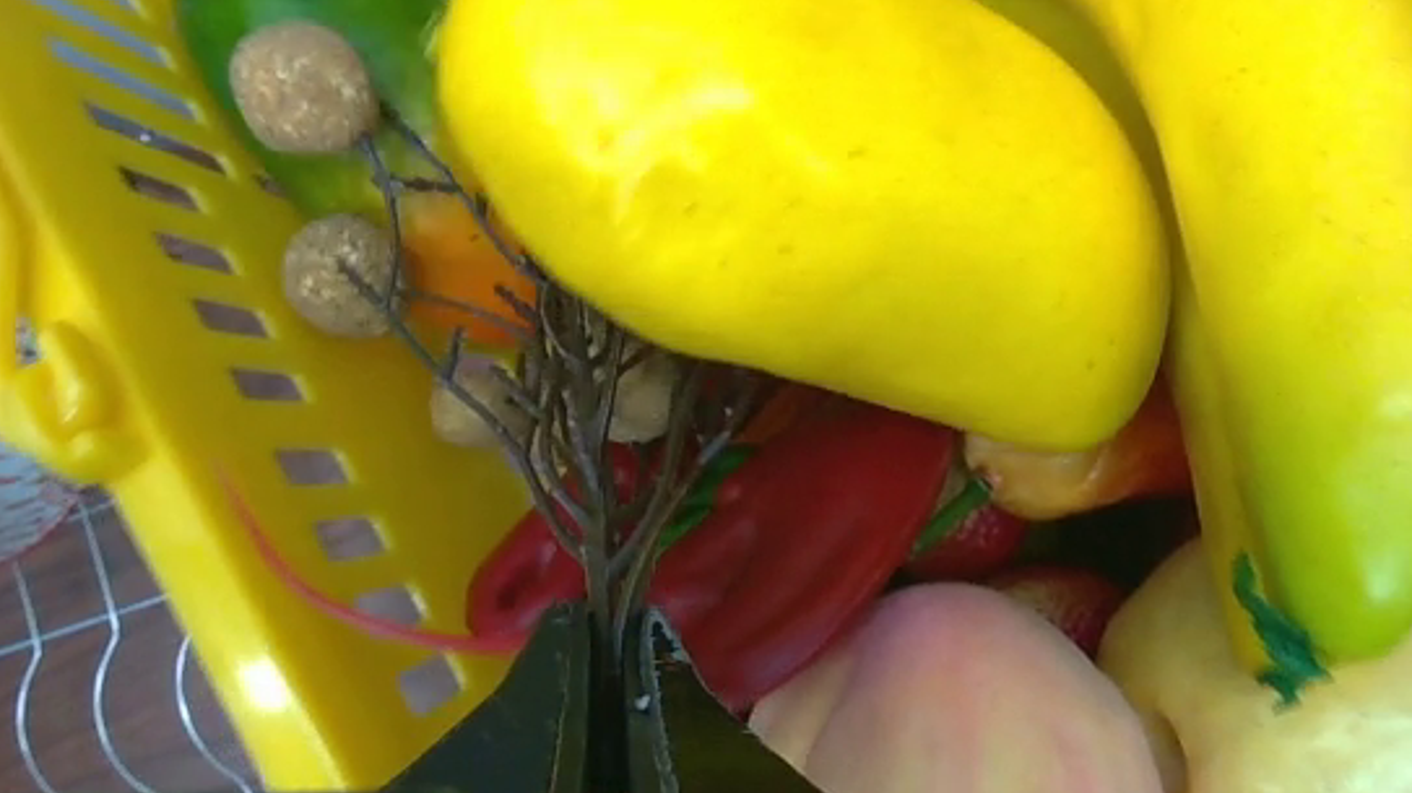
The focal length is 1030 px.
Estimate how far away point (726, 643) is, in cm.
16.9
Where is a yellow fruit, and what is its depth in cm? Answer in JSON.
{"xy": [781, 146], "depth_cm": 12.3}
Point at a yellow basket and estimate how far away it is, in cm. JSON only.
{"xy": [66, 146], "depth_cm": 17.7}
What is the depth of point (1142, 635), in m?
0.18
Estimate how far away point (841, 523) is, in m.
0.17
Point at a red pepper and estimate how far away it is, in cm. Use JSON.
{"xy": [820, 557], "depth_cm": 17.1}
